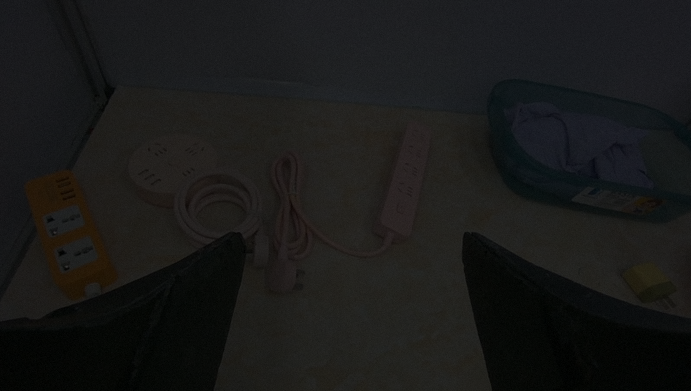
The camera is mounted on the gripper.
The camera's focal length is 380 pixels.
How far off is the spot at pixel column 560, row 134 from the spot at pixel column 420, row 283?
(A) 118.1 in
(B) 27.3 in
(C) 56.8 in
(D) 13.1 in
(D) 13.1 in
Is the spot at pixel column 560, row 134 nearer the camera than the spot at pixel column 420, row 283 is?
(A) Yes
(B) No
(B) No
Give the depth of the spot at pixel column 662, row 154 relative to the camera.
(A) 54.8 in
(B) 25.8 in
(B) 25.8 in
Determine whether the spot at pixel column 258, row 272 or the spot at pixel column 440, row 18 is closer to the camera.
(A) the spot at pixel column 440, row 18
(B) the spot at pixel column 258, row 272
(B) the spot at pixel column 258, row 272
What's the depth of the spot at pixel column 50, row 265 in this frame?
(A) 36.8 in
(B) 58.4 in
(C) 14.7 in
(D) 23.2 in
(C) 14.7 in
